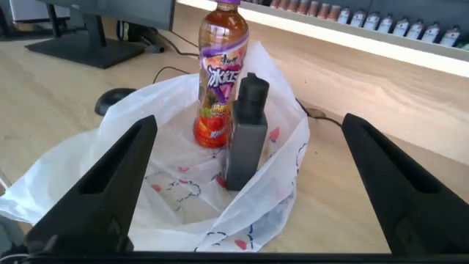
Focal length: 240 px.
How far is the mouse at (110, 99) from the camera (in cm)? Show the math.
Physical span ≈ 6.0 cm
Edge pixels: (95, 111), (124, 88)
Apparent span = √((124 - 95)² + (111 - 88)²) = 37 px
Depth = focal length · physical span / apparent span = 240 · 6.0 / 37 = 38.9 cm
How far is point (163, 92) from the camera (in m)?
0.355
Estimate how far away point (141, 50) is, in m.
0.680
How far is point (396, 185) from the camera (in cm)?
8.4
